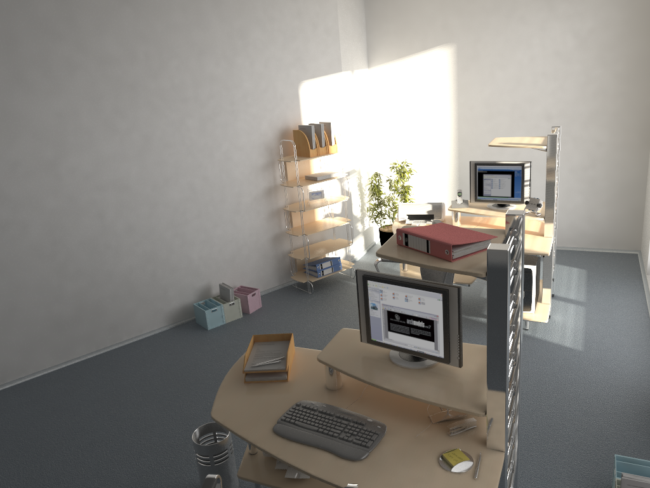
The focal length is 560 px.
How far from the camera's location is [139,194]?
4.90 metres

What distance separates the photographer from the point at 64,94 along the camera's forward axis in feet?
14.4

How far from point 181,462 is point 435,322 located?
1956mm

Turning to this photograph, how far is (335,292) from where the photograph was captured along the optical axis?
577cm

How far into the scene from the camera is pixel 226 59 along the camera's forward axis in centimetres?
517

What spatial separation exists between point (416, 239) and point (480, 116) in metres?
4.51

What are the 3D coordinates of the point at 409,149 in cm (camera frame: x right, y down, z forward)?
(102, -114, 680)

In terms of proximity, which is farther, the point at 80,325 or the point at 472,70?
the point at 472,70

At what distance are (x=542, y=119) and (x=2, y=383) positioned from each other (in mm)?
5729

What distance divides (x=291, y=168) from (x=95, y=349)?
2514 mm

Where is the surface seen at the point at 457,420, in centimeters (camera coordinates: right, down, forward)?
(57, 76, 242)

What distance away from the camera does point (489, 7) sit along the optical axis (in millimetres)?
5958

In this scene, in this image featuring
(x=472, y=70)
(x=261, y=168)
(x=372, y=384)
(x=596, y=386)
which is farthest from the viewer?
(x=472, y=70)

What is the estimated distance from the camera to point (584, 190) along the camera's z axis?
20.1 ft

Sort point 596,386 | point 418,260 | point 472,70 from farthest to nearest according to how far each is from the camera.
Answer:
point 472,70 → point 596,386 → point 418,260

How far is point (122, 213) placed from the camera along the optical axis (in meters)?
4.84

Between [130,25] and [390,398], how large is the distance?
3.70 metres

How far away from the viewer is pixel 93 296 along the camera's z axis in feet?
15.8

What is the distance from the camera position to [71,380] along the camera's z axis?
178 inches

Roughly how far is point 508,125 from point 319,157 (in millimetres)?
2257

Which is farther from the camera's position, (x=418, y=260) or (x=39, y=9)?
(x=39, y=9)

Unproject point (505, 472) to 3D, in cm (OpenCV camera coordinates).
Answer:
(72, 91, 225)

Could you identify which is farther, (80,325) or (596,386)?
(80,325)
